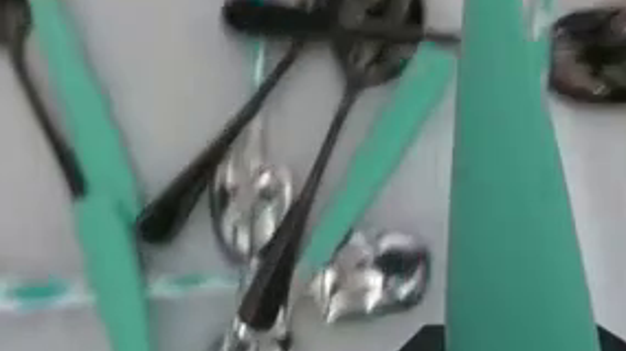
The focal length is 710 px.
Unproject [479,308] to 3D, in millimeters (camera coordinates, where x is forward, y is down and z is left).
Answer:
(85, 16, -21)

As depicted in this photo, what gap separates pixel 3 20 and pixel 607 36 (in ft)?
0.860

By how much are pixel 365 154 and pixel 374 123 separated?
0.016 meters

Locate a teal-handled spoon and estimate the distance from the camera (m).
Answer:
(499, 207), 0.095 m

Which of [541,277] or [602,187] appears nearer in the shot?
[541,277]

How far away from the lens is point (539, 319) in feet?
0.268

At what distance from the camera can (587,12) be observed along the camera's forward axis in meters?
0.302

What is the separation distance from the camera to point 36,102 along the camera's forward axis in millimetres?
342

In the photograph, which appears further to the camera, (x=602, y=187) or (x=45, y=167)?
(x=45, y=167)

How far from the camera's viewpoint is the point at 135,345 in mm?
314

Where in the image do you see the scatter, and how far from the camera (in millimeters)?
(260, 161), 325 millimeters

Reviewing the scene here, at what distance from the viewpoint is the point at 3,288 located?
12.93 inches

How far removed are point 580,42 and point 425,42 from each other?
0.068m

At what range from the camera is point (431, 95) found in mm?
310

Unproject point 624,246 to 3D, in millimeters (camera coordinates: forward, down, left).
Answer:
(301, 32, -140)

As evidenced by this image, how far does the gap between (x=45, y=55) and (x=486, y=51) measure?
265 millimetres

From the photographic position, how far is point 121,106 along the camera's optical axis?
340 millimetres

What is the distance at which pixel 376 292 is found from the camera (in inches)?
11.58

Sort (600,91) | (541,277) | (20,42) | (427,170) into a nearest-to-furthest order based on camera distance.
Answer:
(541,277)
(600,91)
(427,170)
(20,42)
